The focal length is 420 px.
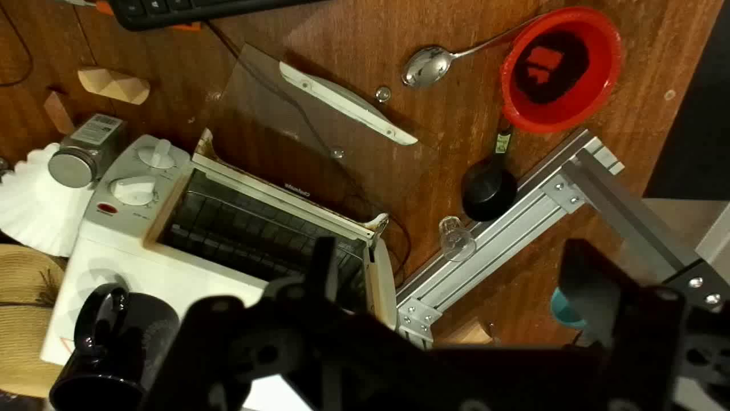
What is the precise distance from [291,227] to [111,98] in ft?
0.90

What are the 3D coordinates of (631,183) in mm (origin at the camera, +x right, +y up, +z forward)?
(416, 37, 662)

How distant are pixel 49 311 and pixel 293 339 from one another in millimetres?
658

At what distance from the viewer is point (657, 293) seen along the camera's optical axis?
0.382ft

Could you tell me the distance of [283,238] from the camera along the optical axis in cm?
59.3

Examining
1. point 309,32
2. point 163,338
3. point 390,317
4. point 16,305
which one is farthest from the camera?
point 16,305

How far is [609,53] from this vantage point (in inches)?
19.76

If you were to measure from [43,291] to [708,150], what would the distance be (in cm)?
171.5

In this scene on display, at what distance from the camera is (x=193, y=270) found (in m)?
0.44

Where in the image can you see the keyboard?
[199, 8]

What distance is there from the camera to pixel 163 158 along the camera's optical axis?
48.7 cm

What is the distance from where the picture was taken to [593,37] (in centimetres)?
49.9

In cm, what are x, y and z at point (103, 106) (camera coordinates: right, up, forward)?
(-32.7, 12.5, 51.8)

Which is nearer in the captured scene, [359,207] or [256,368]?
[256,368]

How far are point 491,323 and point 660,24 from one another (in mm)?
574

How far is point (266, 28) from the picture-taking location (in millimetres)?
485

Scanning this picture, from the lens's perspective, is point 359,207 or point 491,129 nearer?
point 491,129

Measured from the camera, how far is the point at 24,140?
0.54 m
